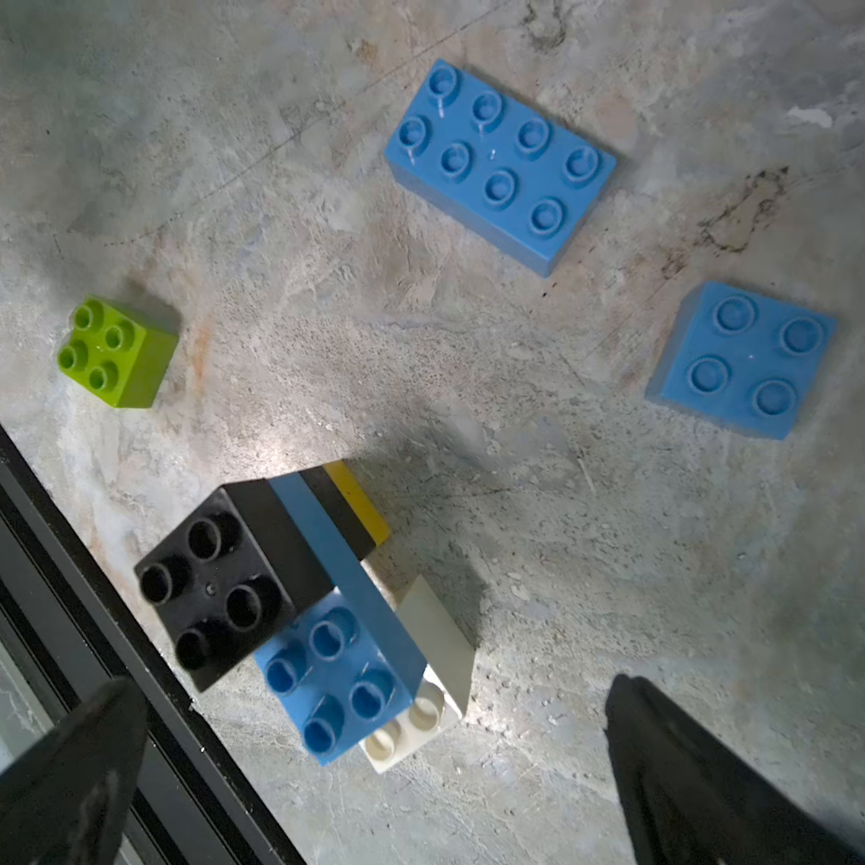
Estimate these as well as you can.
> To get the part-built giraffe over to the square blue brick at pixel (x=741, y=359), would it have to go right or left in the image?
right
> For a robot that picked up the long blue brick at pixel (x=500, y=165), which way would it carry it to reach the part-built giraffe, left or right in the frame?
left
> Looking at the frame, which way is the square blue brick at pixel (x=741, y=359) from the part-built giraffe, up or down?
up
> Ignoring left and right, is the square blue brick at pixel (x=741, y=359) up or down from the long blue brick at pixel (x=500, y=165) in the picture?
down
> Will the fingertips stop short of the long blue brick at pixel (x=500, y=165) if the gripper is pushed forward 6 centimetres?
yep
